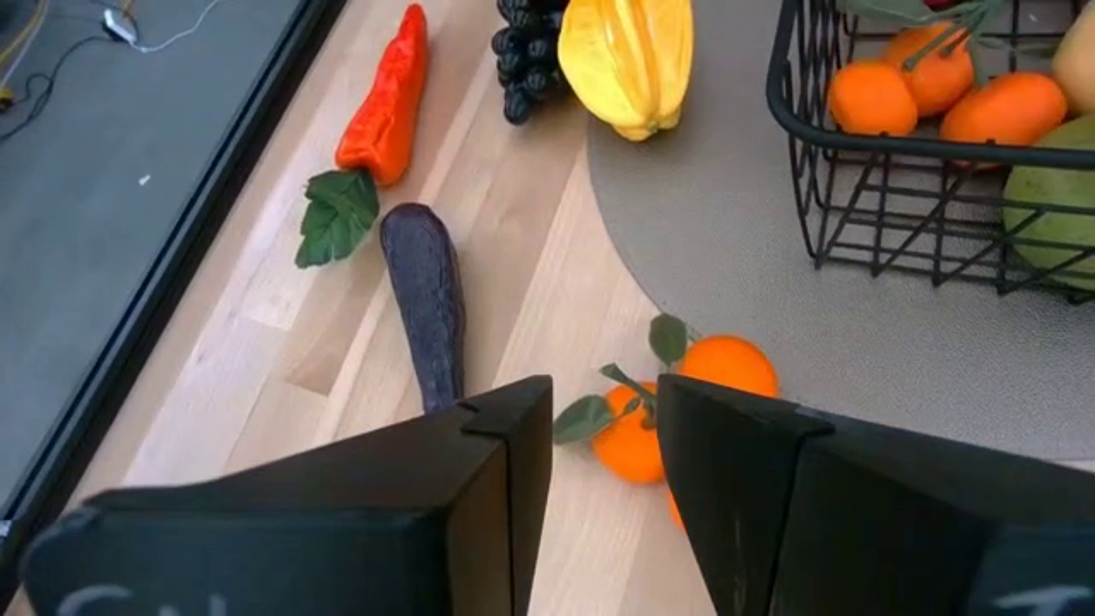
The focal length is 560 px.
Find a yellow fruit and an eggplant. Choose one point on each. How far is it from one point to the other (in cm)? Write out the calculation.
Yellow fruit: pixel (630, 62), depth ≈ 29.3 cm
Eggplant: pixel (426, 300), depth ≈ 29.0 cm
Gap in the image plane ≈ 16.5 cm
Depth gap = 29.3 - 29.0 = 0.3 cm
Total distance = sqrt(gap in the image plane^2 + depth gap^2) = sqrt(16.5^2 + 0.3^2) = 16.5 cm
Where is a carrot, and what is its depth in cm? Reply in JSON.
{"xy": [385, 94], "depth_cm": 35.9}
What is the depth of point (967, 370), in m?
0.24
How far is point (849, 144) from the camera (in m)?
0.17
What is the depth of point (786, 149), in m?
0.31
